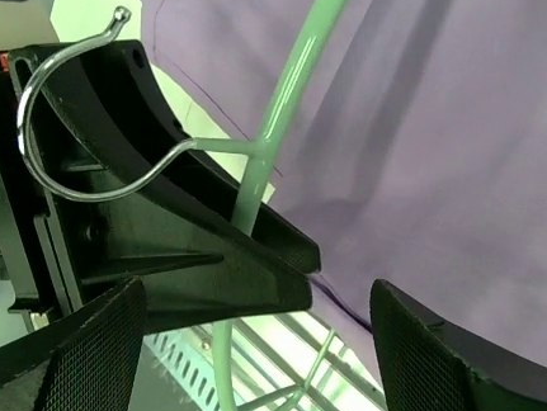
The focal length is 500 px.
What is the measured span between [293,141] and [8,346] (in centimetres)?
23.0

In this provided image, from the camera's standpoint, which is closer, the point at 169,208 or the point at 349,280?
the point at 169,208

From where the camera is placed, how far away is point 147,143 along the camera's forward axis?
20.1 centimetres

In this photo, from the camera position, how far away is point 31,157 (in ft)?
0.490

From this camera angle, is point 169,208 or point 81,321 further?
point 169,208

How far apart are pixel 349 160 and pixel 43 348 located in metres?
0.212

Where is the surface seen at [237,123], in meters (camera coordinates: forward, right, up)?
(0.333, -0.024, 0.054)

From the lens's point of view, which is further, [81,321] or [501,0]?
[501,0]

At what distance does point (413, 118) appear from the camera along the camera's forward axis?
260 mm

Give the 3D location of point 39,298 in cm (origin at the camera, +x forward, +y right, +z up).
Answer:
(16.9, -8.1, -3.2)

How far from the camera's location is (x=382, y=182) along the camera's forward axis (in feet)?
0.875

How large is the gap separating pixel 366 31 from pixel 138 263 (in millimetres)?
187

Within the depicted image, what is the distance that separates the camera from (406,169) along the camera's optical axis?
260 mm

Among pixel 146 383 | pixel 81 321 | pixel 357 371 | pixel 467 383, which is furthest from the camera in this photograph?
pixel 146 383

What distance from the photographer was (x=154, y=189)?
0.544 ft

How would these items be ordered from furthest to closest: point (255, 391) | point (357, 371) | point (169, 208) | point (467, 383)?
point (255, 391), point (357, 371), point (169, 208), point (467, 383)

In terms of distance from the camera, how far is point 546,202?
8.79 inches

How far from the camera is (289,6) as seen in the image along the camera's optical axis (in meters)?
0.315

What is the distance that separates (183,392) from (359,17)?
0.310m

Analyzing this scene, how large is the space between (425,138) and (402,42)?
0.054m

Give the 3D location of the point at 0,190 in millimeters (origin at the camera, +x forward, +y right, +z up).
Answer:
(160, -89, 5)

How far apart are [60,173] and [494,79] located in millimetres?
196

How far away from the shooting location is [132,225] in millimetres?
169
